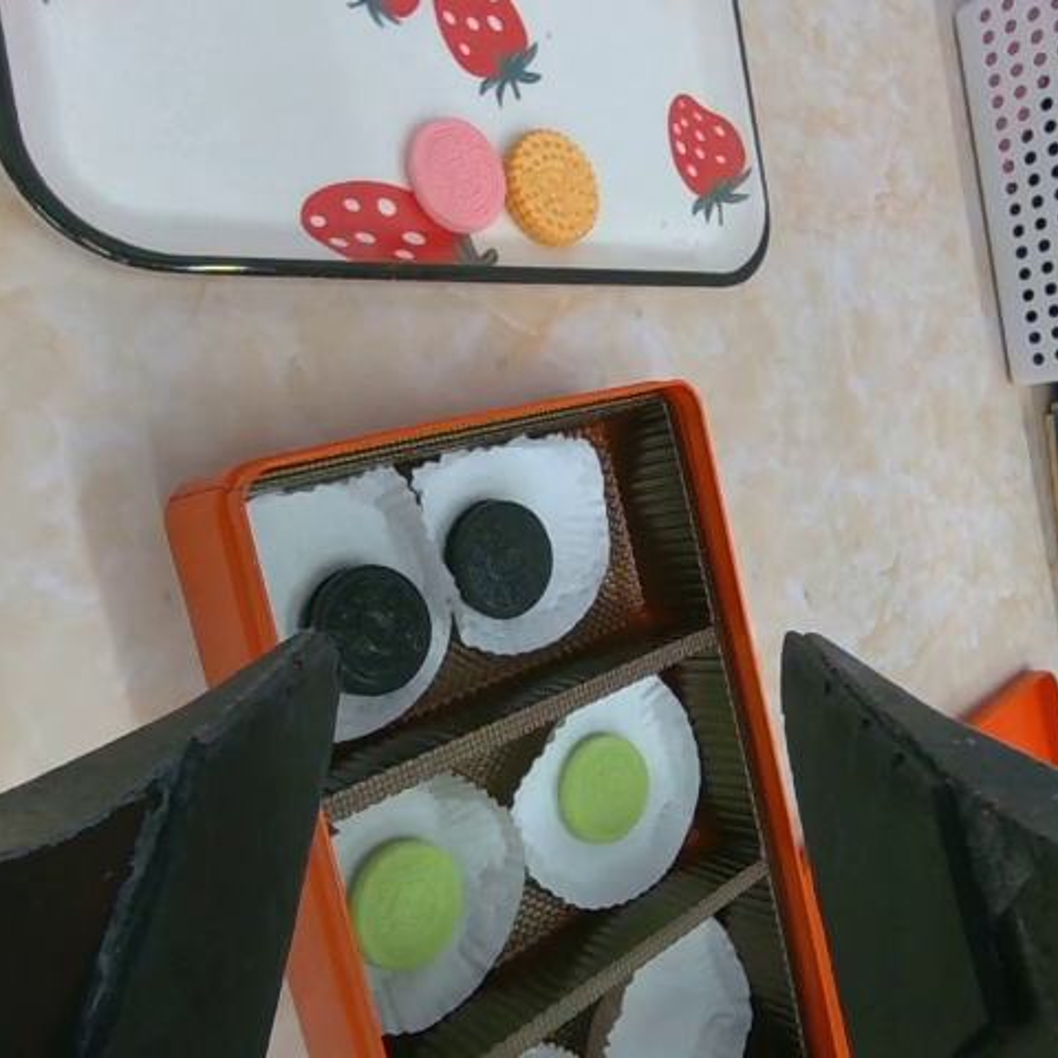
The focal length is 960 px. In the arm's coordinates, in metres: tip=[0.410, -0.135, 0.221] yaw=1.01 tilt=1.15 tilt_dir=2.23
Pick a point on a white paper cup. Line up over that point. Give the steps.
White paper cup: at (349, 523)
Going straight down, the gripper lands at: (171, 668)
Error right in the image: about 0.055 m
Error up in the image: about 0.052 m
Image right, in the arm's axes = (cos(yaw), sin(yaw)) = (cos(1.01), sin(1.01)) = (0.532, 0.847)
Image up, in the arm's axes = (-sin(yaw), cos(yaw)) = (-0.847, 0.532)
Move = error right * image right + error up * image up = 0.055 * (0.532, 0.847) + 0.052 * (-0.847, 0.532) = (-0.015, 0.074) m
Target = tip + move = (0.410, -0.135) + (-0.015, 0.074) = (0.395, -0.061) m
Length of the move = sqrt((-0.015)^2 + 0.074^2) = 0.076 m
Lined up to begin with (within 0.02 m)? 0.076 >= 0.02, so no
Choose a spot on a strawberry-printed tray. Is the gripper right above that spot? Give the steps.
Strawberry-printed tray: at (206, 122)
Going straight down, the gripper lands at: (171, 668)
Error right in the image: about -0.004 m
Error up in the image: about 0.184 m
Image right, in the arm's axes = (cos(yaw), sin(yaw)) = (cos(1.01), sin(1.01)) = (0.532, 0.847)
Image up, in the arm's axes = (-sin(yaw), cos(yaw)) = (-0.847, 0.532)
Move = error right * image right + error up * image up = -0.004 * (0.532, 0.847) + 0.184 * (-0.847, 0.532) = (-0.158, 0.095) m
Target = tip + move = (0.410, -0.135) + (-0.158, 0.095) = (0.252, -0.040) m
Length of the move = sqrt((-0.158)^2 + 0.095^2) = 0.184 m
Lined up (within 0.02 m)? 0.184 >= 0.02, so no
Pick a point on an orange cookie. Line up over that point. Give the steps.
Orange cookie: at (549, 166)
Going straight down, the gripper lands at: (171, 668)
Error right in the image: about 0.136 m
Error up in the image: about 0.214 m
Image right, in the arm's axes = (cos(yaw), sin(yaw)) = (cos(1.01), sin(1.01)) = (0.532, 0.847)
Image up, in the arm's axes = (-sin(yaw), cos(yaw)) = (-0.847, 0.532)
Move = error right * image right + error up * image up = 0.136 * (0.532, 0.847) + 0.214 * (-0.847, 0.532) = (-0.109, 0.229) m
Target = tip + move = (0.410, -0.135) + (-0.109, 0.229) = (0.301, 0.094) m
Length of the move = sqrt((-0.109)^2 + 0.229^2) = 0.254 m
Lined up to begin with (within 0.02 m)? 0.254 >= 0.02, so no
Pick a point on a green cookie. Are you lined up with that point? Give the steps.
Green cookie: at (600, 792)
Going straight down, the gripper lands at: (171, 668)
Error right in the image: about 0.176 m
Error up in the image: about -0.049 m
Image right, in the arm's axes = (cos(yaw), sin(yaw)) = (cos(1.01), sin(1.01)) = (0.532, 0.847)
Image up, in the arm's axes = (-sin(yaw), cos(yaw)) = (-0.847, 0.532)
Move = error right * image right + error up * image up = 0.176 * (0.532, 0.847) + (-0.049) * (-0.847, 0.532) = (0.135, 0.123) m
Target = tip + move = (0.410, -0.135) + (0.135, 0.123) = (0.545, -0.012) m
Length of the move = sqrt(0.135^2 + 0.123^2) = 0.183 m
Lined up (within 0.02 m)? 0.183 >= 0.02, so no
